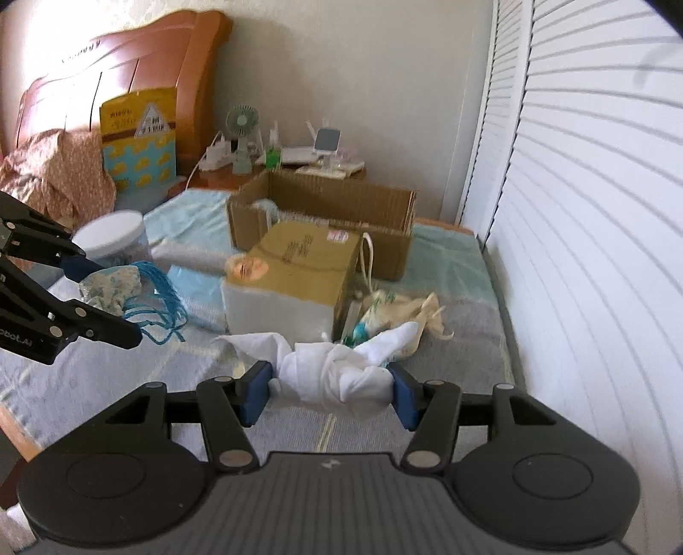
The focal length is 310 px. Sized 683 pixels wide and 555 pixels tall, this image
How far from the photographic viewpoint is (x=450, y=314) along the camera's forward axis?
31.6 centimetres

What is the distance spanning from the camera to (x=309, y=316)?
0.245 meters

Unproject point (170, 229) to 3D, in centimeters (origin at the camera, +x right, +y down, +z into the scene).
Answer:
(-24.9, -10.1, 44.9)

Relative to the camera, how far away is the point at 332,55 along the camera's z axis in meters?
0.804

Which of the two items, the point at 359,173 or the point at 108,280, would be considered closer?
the point at 108,280

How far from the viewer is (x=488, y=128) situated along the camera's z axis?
0.686m

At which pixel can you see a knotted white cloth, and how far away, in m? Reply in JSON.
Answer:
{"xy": [337, 375], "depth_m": 0.118}

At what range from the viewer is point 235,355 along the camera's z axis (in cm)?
26.3

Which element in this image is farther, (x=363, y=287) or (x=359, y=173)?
(x=359, y=173)

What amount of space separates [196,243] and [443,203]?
2.765 feet

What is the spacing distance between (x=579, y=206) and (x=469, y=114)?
78.0cm

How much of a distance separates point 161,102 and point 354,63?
1.986 ft

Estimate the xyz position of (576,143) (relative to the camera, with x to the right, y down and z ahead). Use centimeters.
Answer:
(23.4, -14.3, 20.8)

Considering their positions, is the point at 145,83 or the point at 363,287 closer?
the point at 363,287

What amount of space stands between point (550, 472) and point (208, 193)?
0.647 meters

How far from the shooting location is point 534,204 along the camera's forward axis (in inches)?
12.30

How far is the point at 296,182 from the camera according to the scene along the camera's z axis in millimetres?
466

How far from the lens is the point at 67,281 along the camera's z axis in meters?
0.334
